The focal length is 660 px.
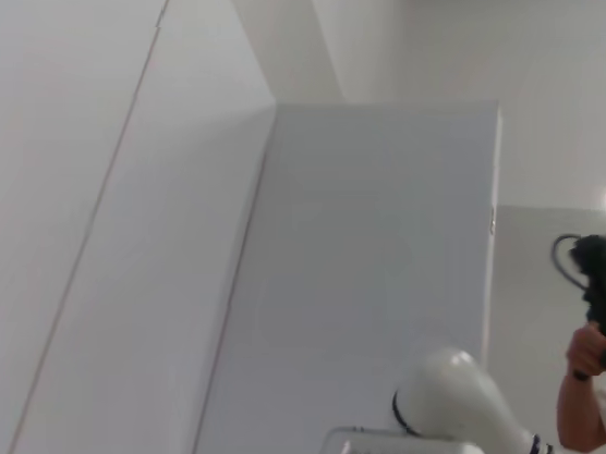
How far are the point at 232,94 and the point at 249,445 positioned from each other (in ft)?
1.72

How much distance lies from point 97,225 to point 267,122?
52.2 centimetres

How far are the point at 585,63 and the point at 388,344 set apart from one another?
1793 mm

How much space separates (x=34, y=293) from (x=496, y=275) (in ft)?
5.63

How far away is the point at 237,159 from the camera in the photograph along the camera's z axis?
3.439 ft

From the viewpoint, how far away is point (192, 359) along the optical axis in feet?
3.06

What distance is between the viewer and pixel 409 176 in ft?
3.52

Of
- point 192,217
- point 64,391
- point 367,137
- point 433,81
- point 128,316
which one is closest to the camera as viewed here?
point 64,391

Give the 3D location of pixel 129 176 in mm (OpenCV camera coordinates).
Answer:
(-200, -58, 764)

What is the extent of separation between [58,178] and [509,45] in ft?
7.08

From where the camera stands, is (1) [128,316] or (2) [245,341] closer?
(1) [128,316]

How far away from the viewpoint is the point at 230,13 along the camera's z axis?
1023mm

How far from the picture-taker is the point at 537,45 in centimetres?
242.6

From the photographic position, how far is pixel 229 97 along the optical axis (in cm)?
101.7

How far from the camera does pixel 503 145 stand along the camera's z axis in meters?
2.29

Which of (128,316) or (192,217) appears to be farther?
(192,217)

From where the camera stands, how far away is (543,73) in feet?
7.77

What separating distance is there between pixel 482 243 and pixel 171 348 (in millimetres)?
475

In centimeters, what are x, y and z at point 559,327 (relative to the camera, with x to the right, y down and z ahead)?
(75.8, 29.7, 199.1)

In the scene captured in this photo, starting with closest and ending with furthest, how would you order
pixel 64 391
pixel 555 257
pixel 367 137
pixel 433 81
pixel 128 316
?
pixel 64 391, pixel 128 316, pixel 367 137, pixel 555 257, pixel 433 81

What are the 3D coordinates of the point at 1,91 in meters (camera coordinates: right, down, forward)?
(-0.260, -0.117, 0.574)

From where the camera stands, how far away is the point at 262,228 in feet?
3.56

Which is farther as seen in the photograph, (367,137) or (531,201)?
(531,201)
